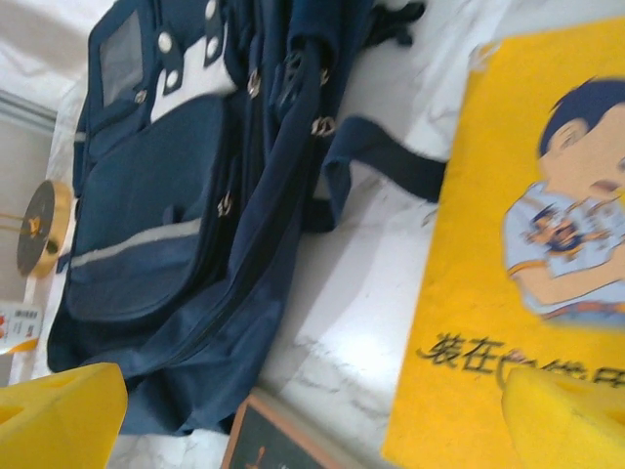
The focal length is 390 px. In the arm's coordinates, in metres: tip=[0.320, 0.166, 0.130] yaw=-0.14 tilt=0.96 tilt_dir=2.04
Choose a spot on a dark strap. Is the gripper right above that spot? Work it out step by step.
Dark strap: pixel (391, 165)
Where the gripper would land: (462, 374)
Gap right in the image ~ -0.013 m
Gap up in the image ~ 0.093 m
Image right, in the arm's axes = (cos(yaw), sin(yaw)) = (cos(-0.14), sin(-0.14)) = (0.990, -0.140)
Image up, in the arm's axes = (-sin(yaw), cos(yaw)) = (0.140, 0.990)
Move = gap right * image right + gap up * image up = -0.013 * (0.990, -0.140) + 0.093 * (0.140, 0.990) = (0.000, 0.094) m
New position = tip + move = (0.320, 0.166) + (0.000, 0.094) = (0.320, 0.260) m
Distance to move = sqrt(0.000**2 + 0.094**2) = 0.094 m
Lined up (within 0.02 m)? 0.094 >= 0.02, so no
